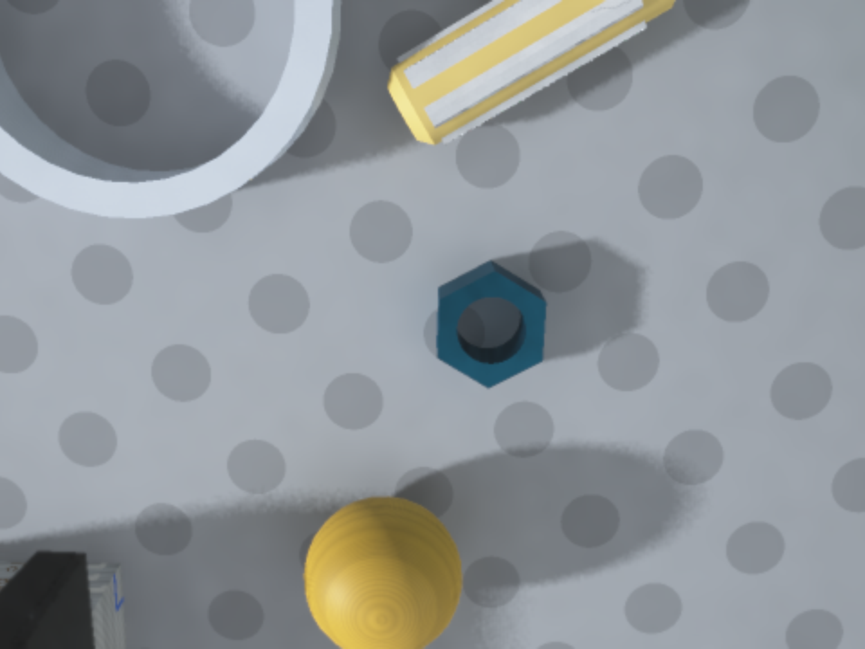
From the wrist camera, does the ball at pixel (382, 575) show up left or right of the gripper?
left

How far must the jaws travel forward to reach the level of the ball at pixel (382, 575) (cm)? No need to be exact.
9 cm

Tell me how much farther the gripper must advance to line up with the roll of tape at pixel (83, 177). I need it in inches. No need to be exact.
4 in

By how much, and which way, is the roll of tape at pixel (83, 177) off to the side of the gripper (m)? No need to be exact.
left 0.08 m

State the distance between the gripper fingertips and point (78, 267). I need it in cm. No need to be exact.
16 cm

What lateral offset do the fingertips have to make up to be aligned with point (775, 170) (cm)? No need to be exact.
right 8 cm

